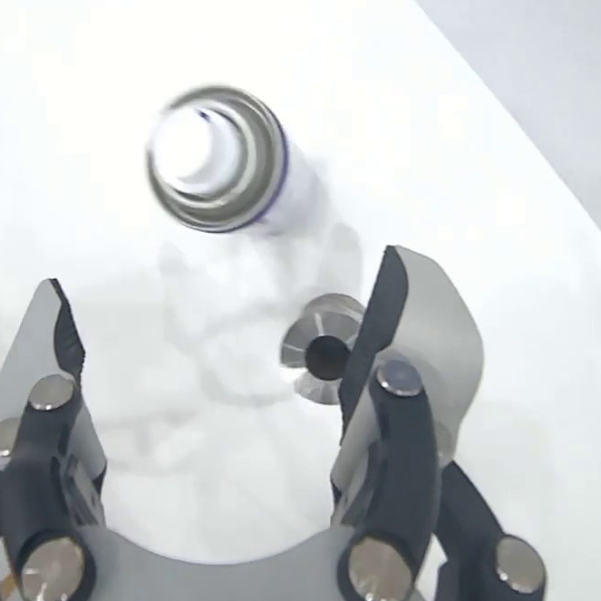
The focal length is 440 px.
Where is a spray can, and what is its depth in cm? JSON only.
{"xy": [218, 170], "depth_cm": 12.1}
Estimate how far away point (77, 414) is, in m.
0.086
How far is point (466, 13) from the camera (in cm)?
74.2
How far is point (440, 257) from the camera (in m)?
0.205
